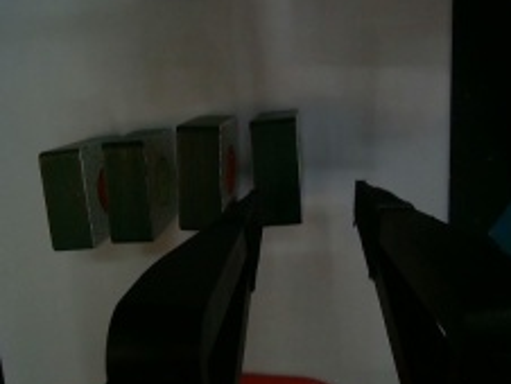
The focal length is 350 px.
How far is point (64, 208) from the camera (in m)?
0.16
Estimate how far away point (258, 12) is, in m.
0.18
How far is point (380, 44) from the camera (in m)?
0.18
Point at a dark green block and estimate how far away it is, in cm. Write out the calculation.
Pixel: (274, 134)
Endpoints: (253, 170), (298, 167)
Size in pixels = sqrt((298 - 253)^2 + (170 - 167)^2) = 45 px
Real size: about 2.0 cm
Distance = focal length * real size / size in pixels = 350 * 2.0 / 45 = 15.6 cm
